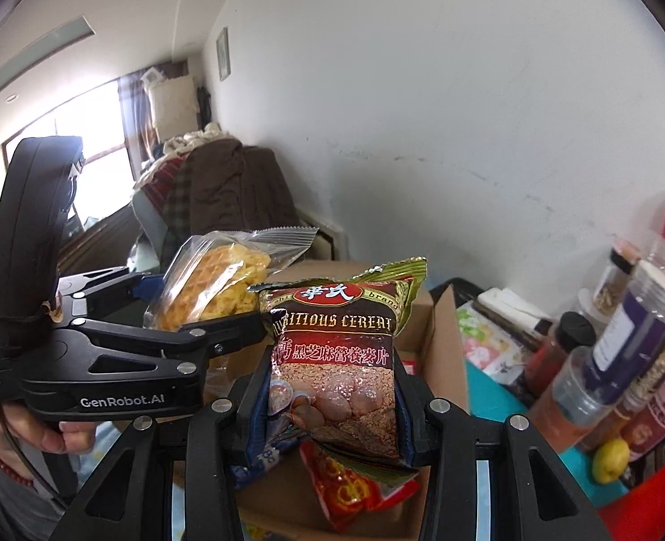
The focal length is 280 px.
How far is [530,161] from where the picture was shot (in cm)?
31.4

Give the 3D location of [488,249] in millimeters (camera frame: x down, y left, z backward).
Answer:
(-40, -282, -442)

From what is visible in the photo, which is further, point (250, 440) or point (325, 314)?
point (325, 314)

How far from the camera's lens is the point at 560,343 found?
229mm

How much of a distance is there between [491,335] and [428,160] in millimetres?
348

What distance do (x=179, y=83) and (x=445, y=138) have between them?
283.7 centimetres

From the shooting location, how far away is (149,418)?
60 millimetres

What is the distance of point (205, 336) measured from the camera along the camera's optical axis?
109 mm

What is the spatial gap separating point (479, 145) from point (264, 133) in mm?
1088

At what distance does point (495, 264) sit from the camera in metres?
0.438

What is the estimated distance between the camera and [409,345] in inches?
12.88

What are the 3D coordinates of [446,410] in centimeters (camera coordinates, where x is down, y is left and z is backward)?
(4.0, -3.3, -6.8)

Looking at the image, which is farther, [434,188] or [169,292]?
[434,188]

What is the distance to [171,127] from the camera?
7.144 ft

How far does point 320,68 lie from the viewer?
2.159 feet

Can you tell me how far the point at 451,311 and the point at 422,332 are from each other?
0.084 m

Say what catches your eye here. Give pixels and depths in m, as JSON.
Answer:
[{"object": "dark red cereal packet", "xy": [337, 363], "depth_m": 0.087}, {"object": "open cardboard box", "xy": [444, 332], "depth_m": 0.235}]
